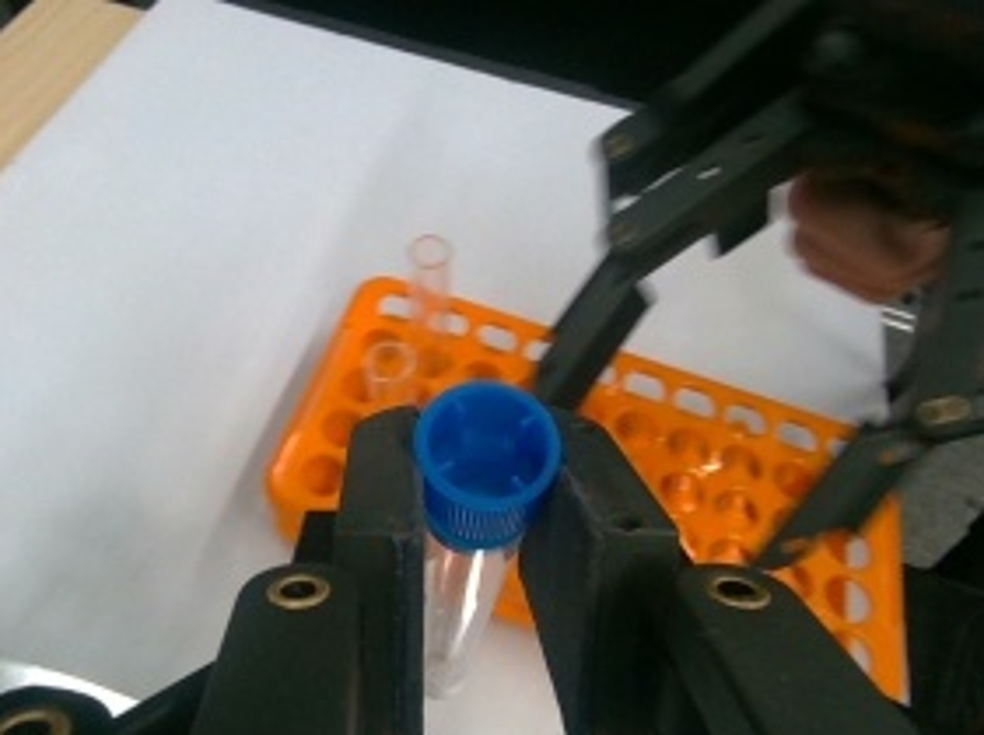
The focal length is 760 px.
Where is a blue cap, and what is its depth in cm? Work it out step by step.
Position in the image: (488, 446)
Opposite edges: (486, 383), (486, 547)
Span in pixels = 547 − 383 = 164 px
True span ≈ 2.0 cm
Distance = focal length × true span ÷ span in pixels = 760 × 2.0 ÷ 164 = 9.3 cm
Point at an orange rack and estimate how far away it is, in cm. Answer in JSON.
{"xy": [730, 453], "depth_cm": 31.7}
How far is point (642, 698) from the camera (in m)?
0.08
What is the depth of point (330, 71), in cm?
49.9
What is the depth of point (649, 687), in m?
0.08
